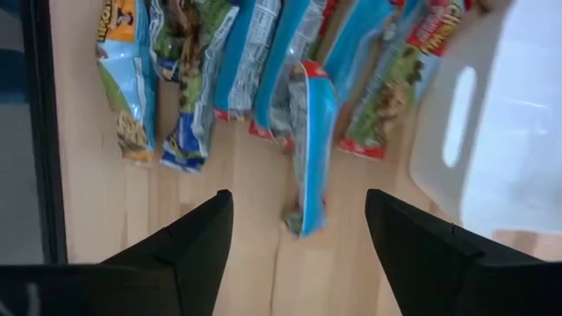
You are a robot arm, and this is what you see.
Which way is the blue-edged bar at (309,150) from the fingertips, left or right, and how far? Reply in plain English.

About 0.8 centimeters right, I think.

How far must the jaws travel forward to reach the level of the blue-edged bar at (309,150)? Reply in plain English.

The blue-edged bar at (309,150) is 7.7 centimeters ahead.

